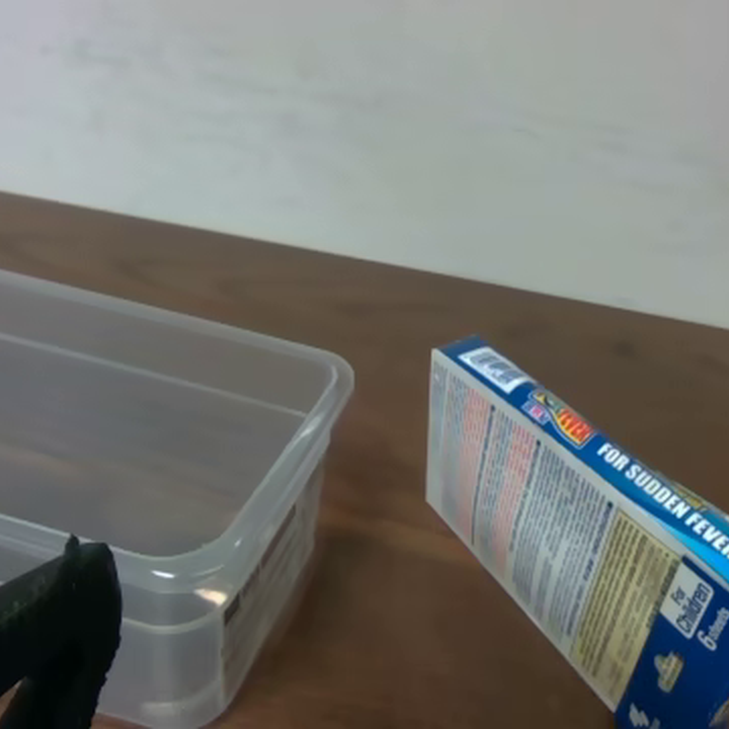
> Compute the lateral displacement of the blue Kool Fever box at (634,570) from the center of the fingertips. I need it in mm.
right 68 mm
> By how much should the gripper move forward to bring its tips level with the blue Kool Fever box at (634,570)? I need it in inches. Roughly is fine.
4 in
